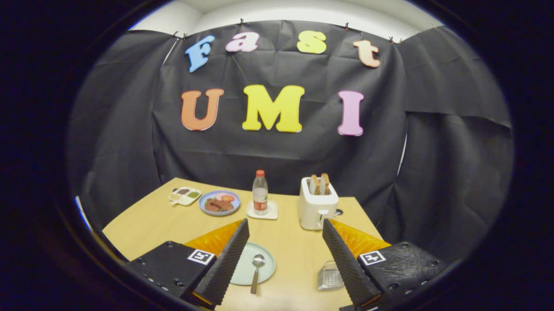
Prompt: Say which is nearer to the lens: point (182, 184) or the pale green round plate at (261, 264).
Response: It's the pale green round plate at (261, 264).

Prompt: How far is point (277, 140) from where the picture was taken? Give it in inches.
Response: 33.4 in from the camera.

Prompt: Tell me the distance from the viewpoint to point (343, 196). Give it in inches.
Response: Somewhere near 33.9 in.

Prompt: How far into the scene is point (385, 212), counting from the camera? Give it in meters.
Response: About 0.762 m.

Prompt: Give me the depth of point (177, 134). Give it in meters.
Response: The depth is 0.893 m.

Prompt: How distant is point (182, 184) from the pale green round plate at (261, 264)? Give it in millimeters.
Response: Straight line: 739 mm.

